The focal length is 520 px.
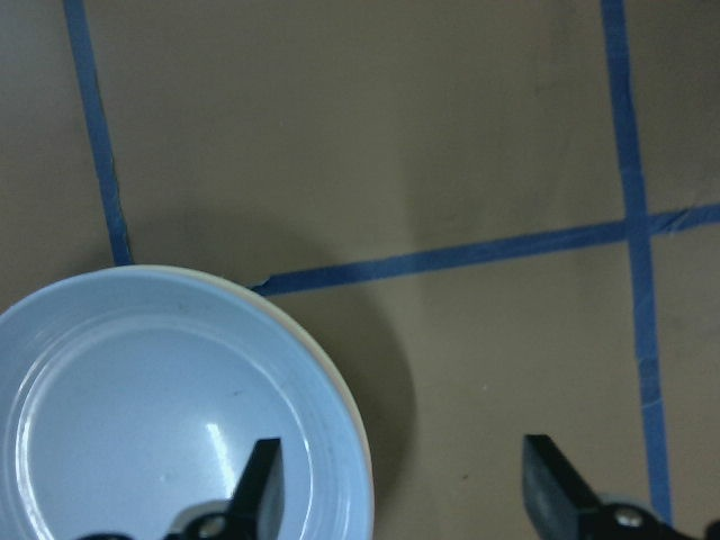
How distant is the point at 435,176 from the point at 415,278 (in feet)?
0.162

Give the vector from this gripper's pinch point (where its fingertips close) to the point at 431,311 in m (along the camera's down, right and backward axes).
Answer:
(-0.038, 0.022, -0.092)

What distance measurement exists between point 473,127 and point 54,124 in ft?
0.661

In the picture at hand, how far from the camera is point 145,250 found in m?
0.259

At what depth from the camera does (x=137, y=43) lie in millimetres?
247

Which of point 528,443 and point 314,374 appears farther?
point 314,374

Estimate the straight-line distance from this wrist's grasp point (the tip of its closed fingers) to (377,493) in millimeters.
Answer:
119

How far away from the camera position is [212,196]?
25.3 centimetres

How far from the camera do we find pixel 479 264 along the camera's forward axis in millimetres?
248

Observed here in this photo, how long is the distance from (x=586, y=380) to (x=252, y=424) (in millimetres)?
164

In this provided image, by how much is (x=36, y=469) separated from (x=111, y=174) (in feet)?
0.506

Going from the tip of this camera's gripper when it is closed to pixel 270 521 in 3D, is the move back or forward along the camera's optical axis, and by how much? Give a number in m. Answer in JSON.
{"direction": "back", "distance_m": 0.032}

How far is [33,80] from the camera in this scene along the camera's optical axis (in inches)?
9.93

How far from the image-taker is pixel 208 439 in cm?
26.1

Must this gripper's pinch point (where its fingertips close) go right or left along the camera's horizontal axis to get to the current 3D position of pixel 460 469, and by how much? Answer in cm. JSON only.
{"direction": "right", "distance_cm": 3.7}

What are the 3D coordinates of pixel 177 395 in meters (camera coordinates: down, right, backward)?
(0.062, -0.091, -0.258)

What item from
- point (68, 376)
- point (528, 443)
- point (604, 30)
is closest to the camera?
point (528, 443)

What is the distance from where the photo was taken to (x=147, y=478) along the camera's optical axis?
26.5 centimetres

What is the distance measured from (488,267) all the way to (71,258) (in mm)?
206

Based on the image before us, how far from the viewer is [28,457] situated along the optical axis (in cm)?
26.3

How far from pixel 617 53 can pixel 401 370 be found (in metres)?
0.176

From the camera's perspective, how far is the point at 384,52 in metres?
0.240

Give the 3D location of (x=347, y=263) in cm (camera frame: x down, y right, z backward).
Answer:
(-0.3, -0.7, -25.3)

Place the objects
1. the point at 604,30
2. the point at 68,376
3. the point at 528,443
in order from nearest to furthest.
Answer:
the point at 528,443, the point at 604,30, the point at 68,376

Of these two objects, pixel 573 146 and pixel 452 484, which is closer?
pixel 573 146

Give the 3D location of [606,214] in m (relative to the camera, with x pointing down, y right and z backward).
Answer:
(-0.026, 0.113, -0.242)

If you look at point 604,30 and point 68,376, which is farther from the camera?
point 68,376
